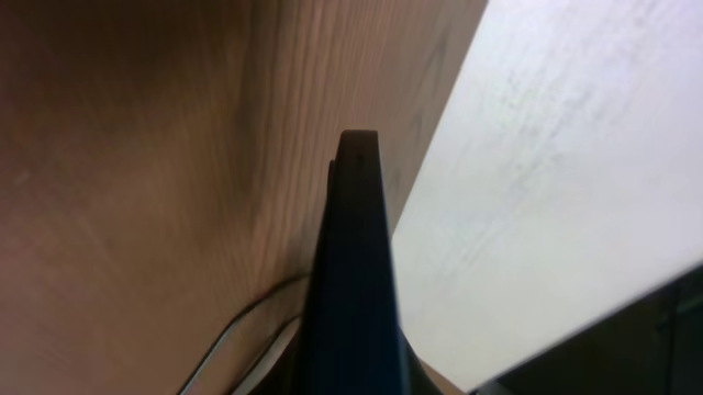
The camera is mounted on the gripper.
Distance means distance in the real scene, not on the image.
From the spot at pixel (661, 43) to the spot at pixel (315, 109) it is 34.1 cm.
In camera coordinates, the spot at pixel (447, 36) has a depth of 35.2 cm.
The scene depth at the spot at pixel (315, 109) is 23.5 cm.
The distance separating the spot at pixel (447, 36) and the spot at pixel (73, 164) is roughly 33.3 cm.
The segment joining the spot at pixel (144, 127) and the spot at pixel (578, 311) has a length of 65.7 cm.
The range from the camera to the spot at pixel (410, 122) is 41.2 cm.
